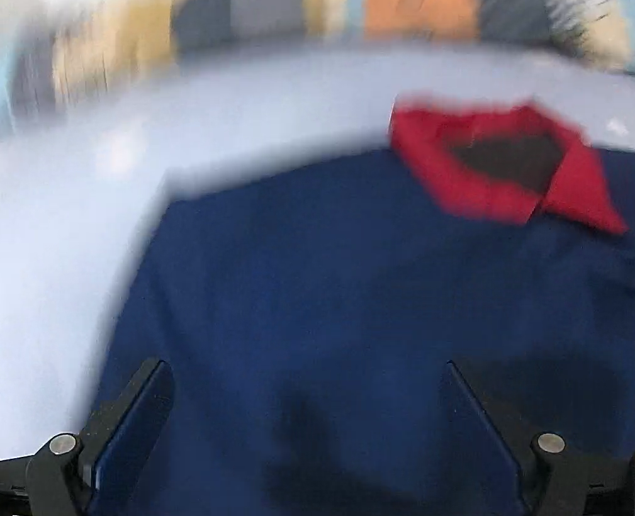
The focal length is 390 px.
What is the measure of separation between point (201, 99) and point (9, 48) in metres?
0.572

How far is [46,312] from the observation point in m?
0.251

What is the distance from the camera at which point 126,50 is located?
539 millimetres

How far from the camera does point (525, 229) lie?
0.232 m

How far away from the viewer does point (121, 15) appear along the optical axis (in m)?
0.543

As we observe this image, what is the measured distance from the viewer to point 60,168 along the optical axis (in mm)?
427

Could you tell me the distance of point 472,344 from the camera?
0.603ft

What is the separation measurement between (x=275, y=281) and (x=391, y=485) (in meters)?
0.131

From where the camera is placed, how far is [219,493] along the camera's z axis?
149mm

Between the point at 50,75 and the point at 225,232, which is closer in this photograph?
the point at 225,232

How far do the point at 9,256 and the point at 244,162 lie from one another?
27.5 centimetres

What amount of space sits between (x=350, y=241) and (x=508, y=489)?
0.611 feet

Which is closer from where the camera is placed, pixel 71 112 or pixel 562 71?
pixel 562 71

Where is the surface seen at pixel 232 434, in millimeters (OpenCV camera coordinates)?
(-40, 84, 168)

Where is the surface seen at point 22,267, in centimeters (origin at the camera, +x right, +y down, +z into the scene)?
(-28.7, 1.0, 29.7)

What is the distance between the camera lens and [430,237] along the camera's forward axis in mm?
233

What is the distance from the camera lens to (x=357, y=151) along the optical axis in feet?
1.036

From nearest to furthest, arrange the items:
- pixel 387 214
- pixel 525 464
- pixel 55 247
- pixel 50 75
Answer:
pixel 525 464 < pixel 387 214 < pixel 55 247 < pixel 50 75

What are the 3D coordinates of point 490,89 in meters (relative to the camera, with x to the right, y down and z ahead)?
(0.226, -0.218, 0.433)

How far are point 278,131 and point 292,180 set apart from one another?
13.2 cm

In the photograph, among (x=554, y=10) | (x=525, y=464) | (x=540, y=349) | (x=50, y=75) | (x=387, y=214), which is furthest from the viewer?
(x=50, y=75)

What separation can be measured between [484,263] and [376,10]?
0.457 meters

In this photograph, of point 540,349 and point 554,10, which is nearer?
point 540,349
